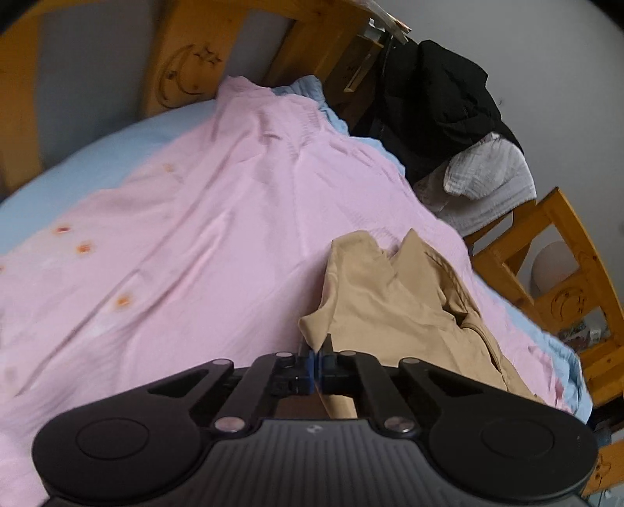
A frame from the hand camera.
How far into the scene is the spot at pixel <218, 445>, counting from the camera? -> 5.0 cm
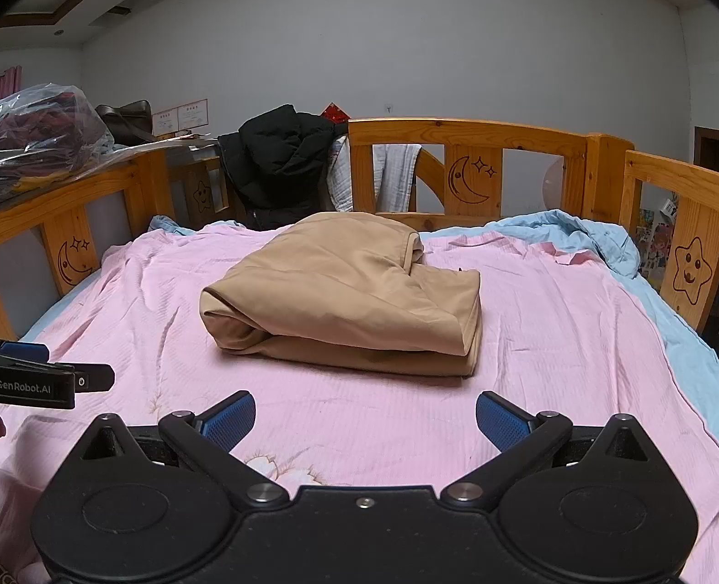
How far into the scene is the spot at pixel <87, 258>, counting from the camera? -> 54.1 cm
